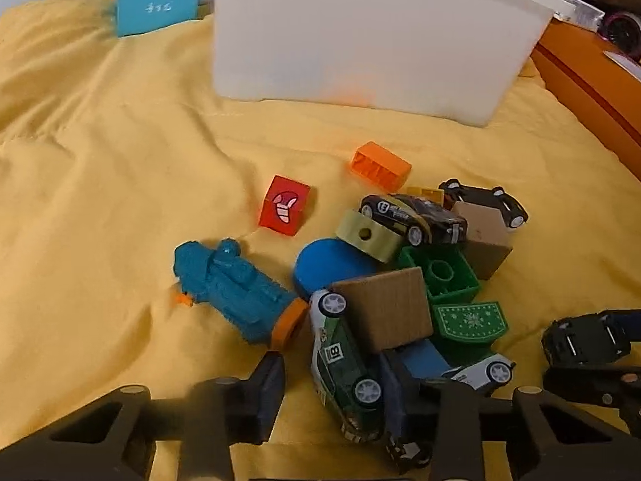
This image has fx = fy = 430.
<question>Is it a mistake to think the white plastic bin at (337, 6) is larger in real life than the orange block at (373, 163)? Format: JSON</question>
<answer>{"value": "no"}</answer>
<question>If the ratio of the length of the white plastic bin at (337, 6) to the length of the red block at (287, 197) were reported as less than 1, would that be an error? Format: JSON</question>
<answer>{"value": "yes"}</answer>
